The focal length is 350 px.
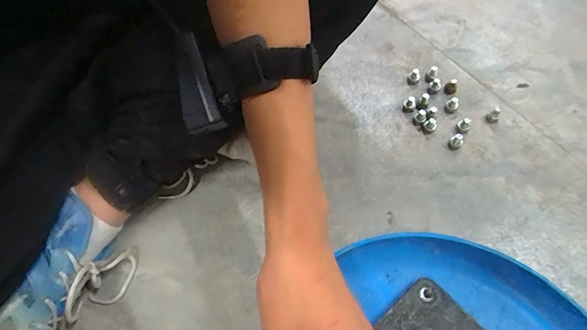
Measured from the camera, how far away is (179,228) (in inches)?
14.36

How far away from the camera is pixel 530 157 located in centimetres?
37.9

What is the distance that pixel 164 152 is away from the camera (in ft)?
1.01

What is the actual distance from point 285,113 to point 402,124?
0.23 meters

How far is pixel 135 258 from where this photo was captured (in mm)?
349

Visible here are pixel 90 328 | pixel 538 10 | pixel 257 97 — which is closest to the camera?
pixel 257 97

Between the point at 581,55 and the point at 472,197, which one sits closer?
the point at 472,197

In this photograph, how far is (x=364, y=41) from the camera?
1.566ft

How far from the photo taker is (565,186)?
0.35m

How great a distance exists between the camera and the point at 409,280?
0.32m

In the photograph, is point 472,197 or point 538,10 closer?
point 472,197

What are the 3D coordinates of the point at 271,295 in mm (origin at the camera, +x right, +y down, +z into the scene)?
(-14, 81, 215)

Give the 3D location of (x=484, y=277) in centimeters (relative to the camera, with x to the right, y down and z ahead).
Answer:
(16.8, 9.9, 30.4)

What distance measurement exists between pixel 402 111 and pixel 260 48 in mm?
247

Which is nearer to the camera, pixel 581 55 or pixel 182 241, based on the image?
pixel 182 241

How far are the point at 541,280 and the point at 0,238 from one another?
0.42 meters

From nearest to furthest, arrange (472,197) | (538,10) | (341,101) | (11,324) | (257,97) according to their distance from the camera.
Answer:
(257,97), (11,324), (472,197), (341,101), (538,10)

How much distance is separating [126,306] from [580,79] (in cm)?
56.7

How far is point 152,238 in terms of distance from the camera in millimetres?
361

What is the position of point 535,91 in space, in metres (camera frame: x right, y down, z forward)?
(0.293, -0.089, 0.418)

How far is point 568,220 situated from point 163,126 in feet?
1.30

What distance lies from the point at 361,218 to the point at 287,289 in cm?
16.3

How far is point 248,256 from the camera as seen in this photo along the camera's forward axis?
0.34m
